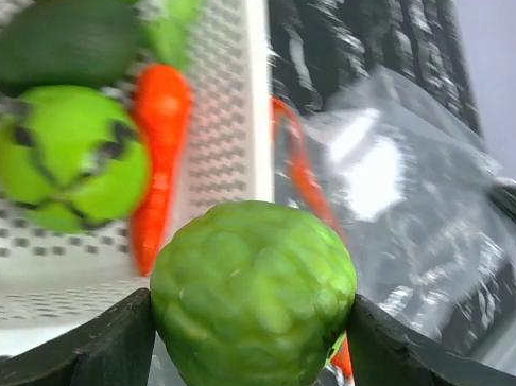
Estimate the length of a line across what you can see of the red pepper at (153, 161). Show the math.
True size: about 13.8 cm
Edges: (138, 264), (168, 66)
Size in pixels = sqrt((168 - 138)^2 + (264 - 66)^2) = 200 px
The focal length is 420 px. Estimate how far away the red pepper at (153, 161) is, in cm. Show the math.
Distance = focal length * true size / size in pixels = 420 * 13.8 / 200 = 29.0 cm
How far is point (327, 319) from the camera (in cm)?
12.0
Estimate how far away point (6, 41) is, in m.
0.221
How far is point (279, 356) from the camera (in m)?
0.113
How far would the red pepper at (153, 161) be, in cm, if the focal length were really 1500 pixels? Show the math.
Distance = focal length * true size / size in pixels = 1500 * 13.8 / 200 = 103.5 cm
